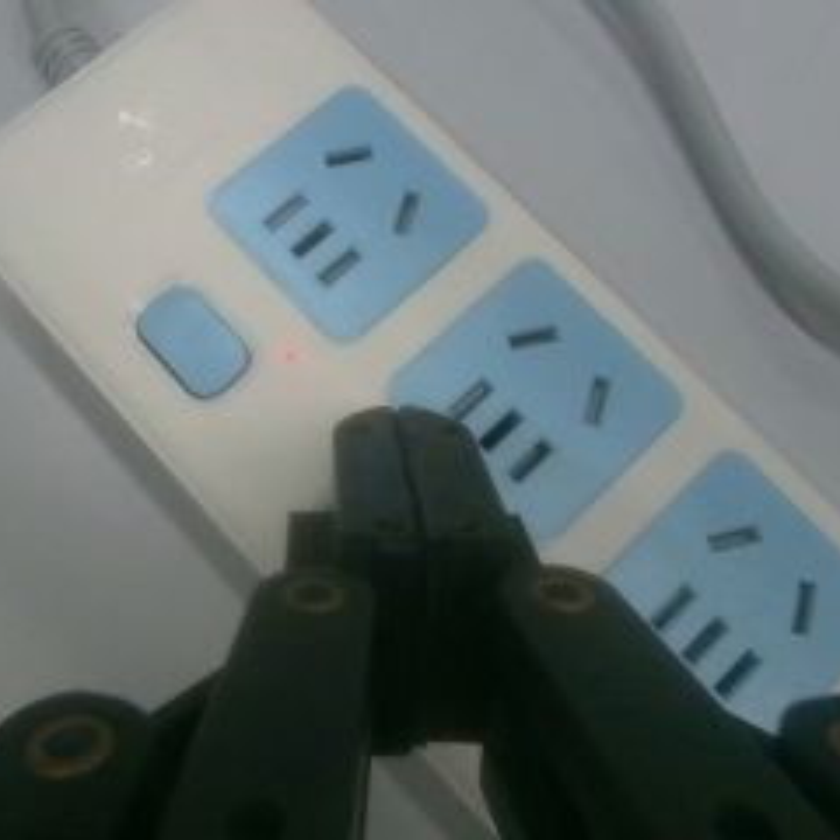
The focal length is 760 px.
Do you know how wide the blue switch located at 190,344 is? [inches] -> 0.4 inches
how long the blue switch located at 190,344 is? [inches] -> 0.7 inches
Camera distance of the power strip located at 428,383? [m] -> 0.116 metres
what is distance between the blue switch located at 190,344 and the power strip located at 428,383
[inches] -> 1.5 inches
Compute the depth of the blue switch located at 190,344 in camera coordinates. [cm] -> 11.7 centimetres
